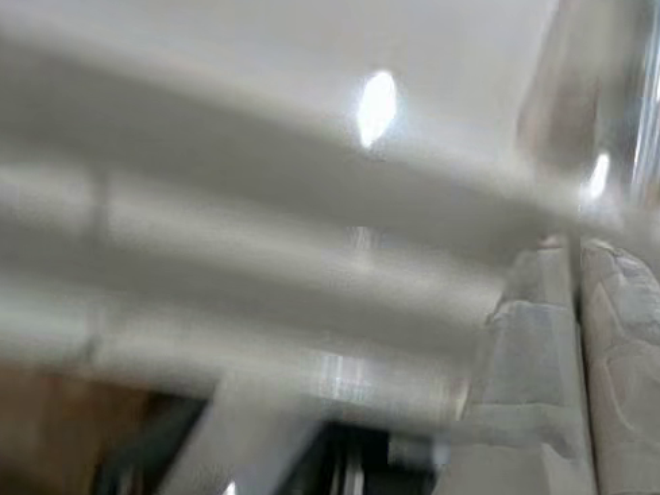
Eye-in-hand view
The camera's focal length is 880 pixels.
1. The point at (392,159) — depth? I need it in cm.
47.0 cm.
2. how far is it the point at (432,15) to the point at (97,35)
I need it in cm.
15.9 cm.
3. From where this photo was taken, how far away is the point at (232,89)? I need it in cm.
45.7 cm.
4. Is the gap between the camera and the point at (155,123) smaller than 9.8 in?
No.
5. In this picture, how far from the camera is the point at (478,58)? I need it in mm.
458 mm.
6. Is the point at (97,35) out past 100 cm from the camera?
No.
